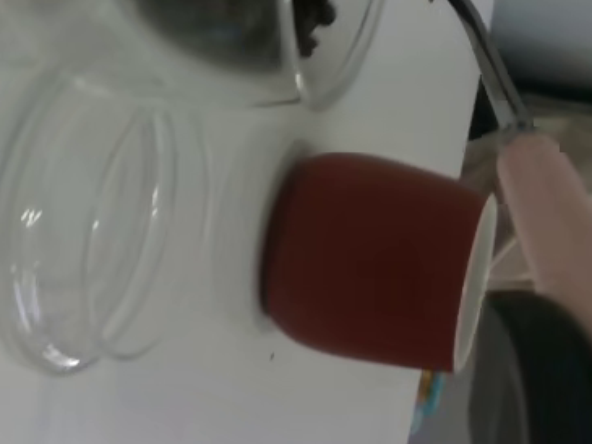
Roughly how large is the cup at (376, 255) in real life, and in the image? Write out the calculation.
True size ~ 8.6 cm
Edges: (356, 357), (395, 162)
Size in the image = sqrt((395 - 356)**2 + (357 - 162)**2) = 199 px
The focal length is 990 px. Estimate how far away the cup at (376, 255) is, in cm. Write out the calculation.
Depth = focal length * true size / size in the image = 990 * 8.6 / 199 = 42.8 cm
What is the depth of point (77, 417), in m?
0.31
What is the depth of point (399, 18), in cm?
59.8
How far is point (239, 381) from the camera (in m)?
0.44
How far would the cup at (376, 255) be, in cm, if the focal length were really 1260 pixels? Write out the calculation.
Depth = focal length * true size / size in the image = 1260 * 8.6 / 199 = 54.5 cm
